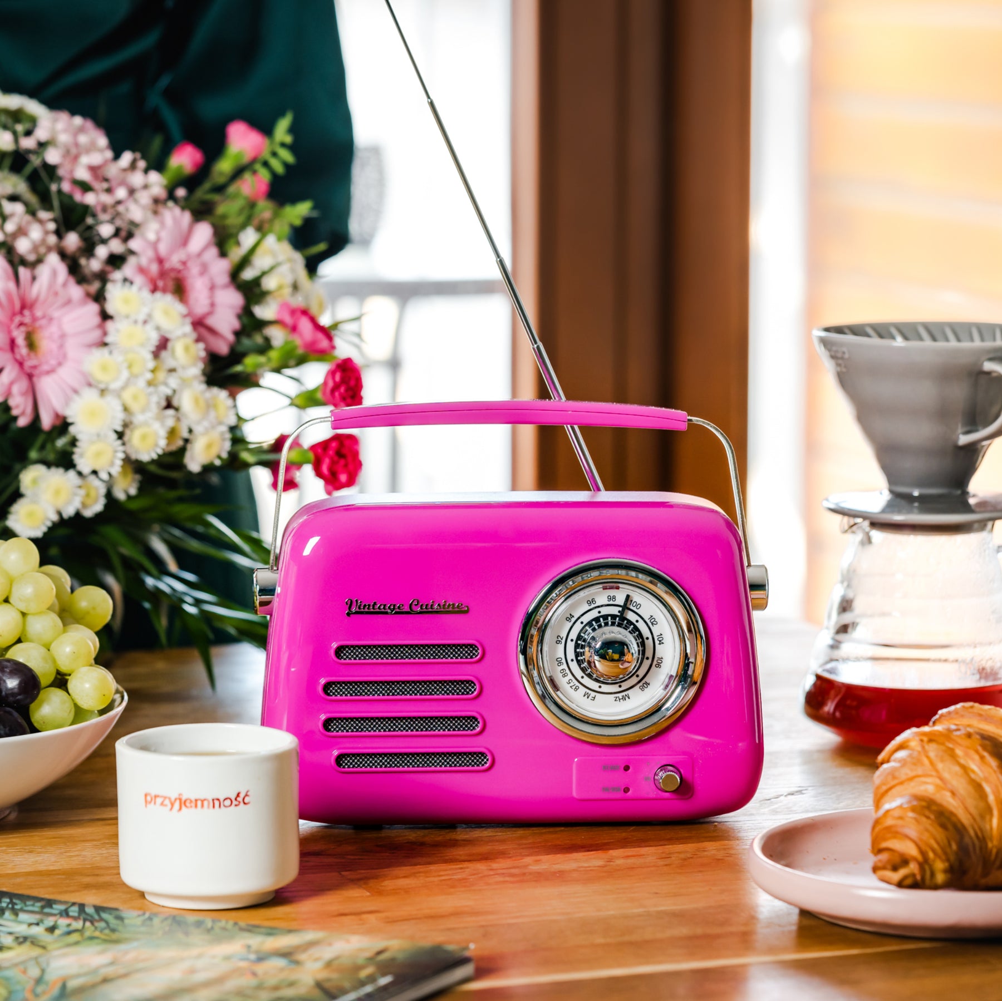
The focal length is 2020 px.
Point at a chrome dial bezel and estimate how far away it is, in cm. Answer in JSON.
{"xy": [668, 696], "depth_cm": 92.8}
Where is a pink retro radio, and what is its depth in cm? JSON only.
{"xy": [515, 645], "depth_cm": 92.6}
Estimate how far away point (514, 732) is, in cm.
92.7
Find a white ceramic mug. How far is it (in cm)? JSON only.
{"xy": [207, 814], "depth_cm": 81.2}
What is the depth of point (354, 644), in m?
0.93
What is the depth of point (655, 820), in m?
0.93
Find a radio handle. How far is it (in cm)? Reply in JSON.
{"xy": [527, 416], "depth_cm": 96.6}
